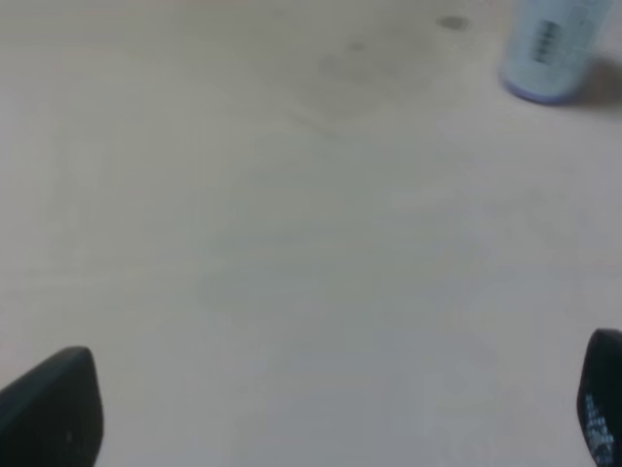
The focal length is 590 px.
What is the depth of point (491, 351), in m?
0.361
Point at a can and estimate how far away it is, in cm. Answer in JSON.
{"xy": [549, 50], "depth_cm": 43.5}
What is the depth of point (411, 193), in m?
0.419
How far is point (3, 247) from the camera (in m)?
0.379
